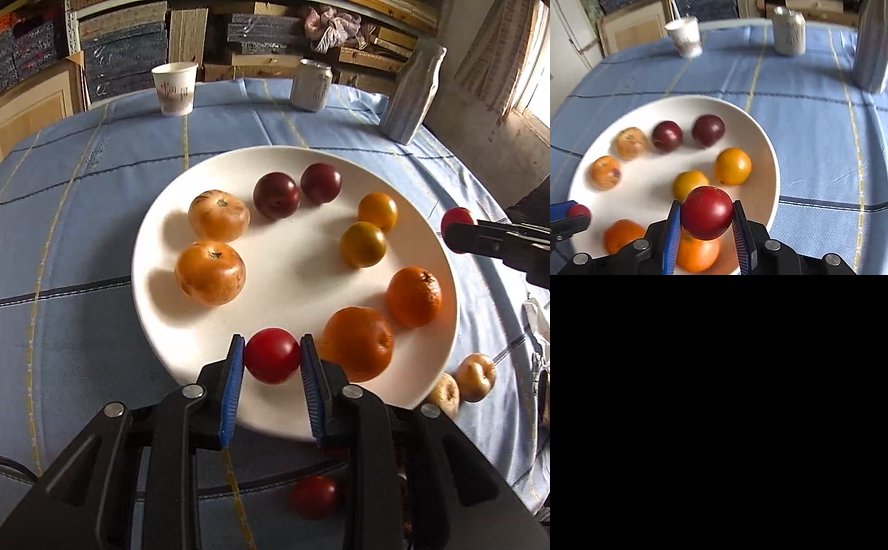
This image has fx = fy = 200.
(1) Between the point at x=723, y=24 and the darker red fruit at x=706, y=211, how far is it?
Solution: 1326 mm
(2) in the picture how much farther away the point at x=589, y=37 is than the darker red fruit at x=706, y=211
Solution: 1098 mm
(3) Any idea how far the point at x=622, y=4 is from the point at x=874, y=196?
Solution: 1719 mm
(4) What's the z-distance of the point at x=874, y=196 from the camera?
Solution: 170 mm
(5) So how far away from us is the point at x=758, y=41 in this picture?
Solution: 434 mm
